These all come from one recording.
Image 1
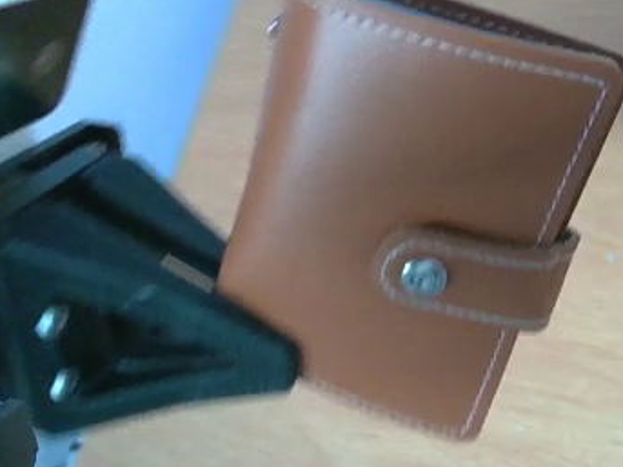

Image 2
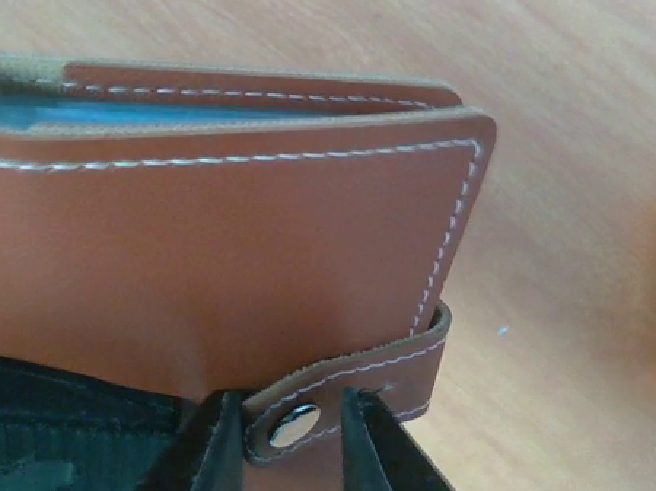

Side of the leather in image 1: right.
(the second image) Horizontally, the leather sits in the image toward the left.
